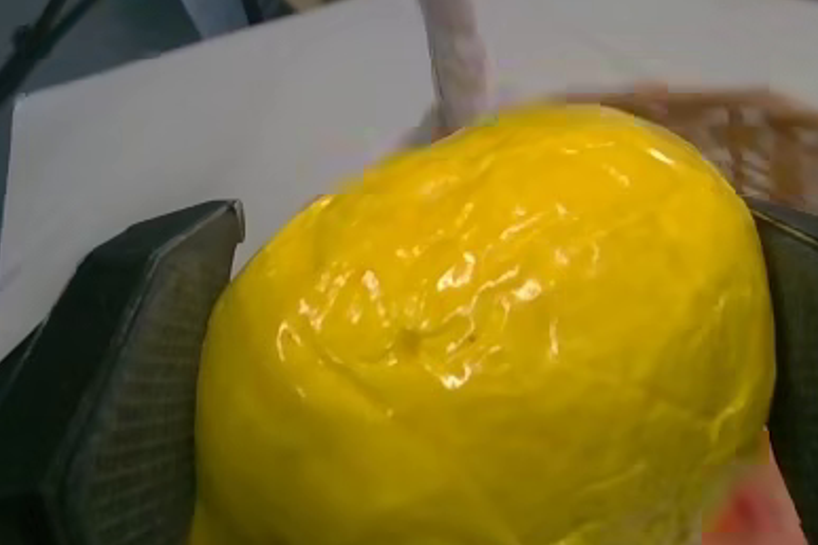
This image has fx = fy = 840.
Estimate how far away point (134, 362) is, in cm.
6.6
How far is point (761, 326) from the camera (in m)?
0.08
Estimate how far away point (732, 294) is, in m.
0.08
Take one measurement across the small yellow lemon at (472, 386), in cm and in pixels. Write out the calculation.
Actual size ~ 5.5 cm
Endpoints: (199, 386), (772, 386)
Apparent size = 772 - 199 = 573 px
